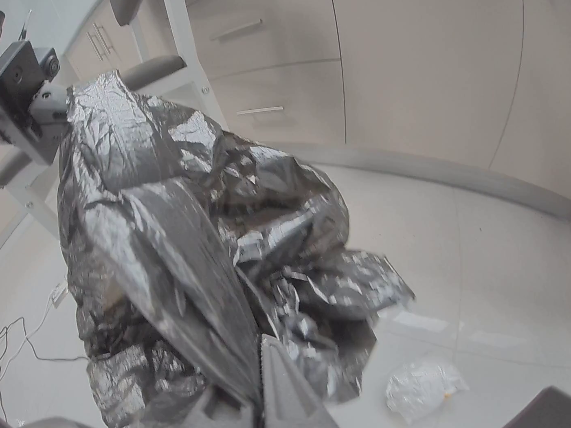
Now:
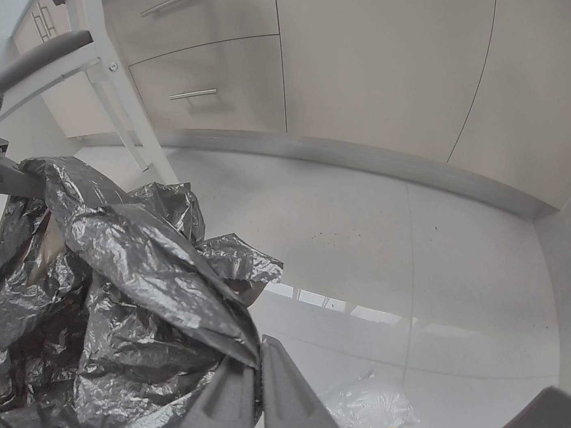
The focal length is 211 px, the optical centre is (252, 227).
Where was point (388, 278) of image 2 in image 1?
[440, 273]
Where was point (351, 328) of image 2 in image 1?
[409, 316]
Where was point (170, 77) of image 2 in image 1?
[236, 94]
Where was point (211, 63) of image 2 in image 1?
[277, 83]
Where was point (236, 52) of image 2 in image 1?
[301, 74]
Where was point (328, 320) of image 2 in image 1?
[390, 309]
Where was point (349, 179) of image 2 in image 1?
[401, 185]
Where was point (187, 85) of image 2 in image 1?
[253, 102]
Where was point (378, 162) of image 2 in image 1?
[427, 169]
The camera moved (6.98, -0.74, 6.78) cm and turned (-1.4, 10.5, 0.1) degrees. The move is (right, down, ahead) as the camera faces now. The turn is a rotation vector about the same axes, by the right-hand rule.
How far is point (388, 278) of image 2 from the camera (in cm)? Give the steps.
Match in image 1: (440, 273)
Lens distortion: too large to triangulate
Estimated depth ≈ 34.4 cm
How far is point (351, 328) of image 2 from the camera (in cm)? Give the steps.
Match in image 1: (409, 316)
Lens distortion: too large to triangulate
Estimated depth ≈ 30.6 cm
